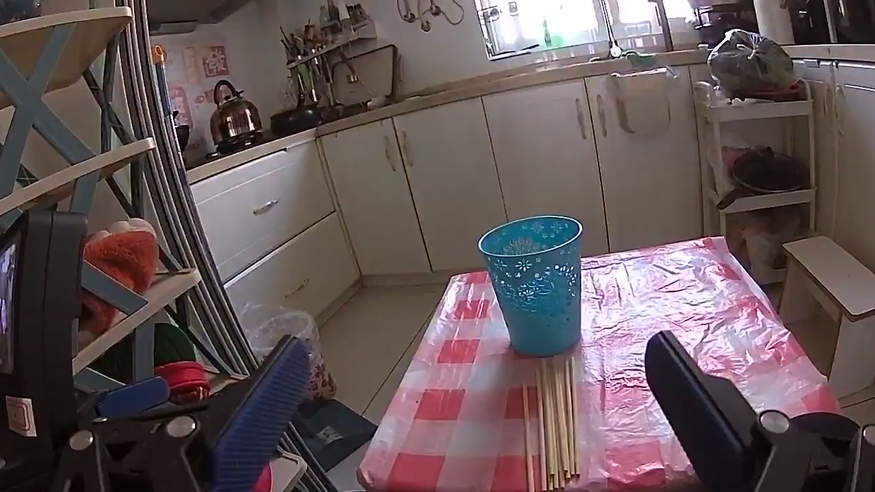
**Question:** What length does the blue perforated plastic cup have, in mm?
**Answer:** Around 192 mm.

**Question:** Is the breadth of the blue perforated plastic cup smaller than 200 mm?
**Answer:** Yes.

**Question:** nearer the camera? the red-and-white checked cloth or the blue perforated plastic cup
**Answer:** The red-and-white checked cloth.

